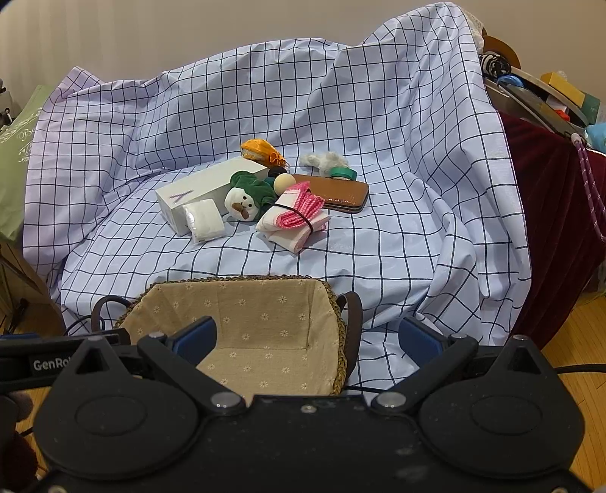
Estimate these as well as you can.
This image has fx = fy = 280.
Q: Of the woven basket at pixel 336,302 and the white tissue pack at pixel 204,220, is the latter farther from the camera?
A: yes
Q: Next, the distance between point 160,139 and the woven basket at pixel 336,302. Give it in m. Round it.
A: 0.56
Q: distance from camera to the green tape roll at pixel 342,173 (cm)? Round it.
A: 47
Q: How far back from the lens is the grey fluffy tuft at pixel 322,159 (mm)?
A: 513
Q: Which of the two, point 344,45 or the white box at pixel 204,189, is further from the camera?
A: point 344,45
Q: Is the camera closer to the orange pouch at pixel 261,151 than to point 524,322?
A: no
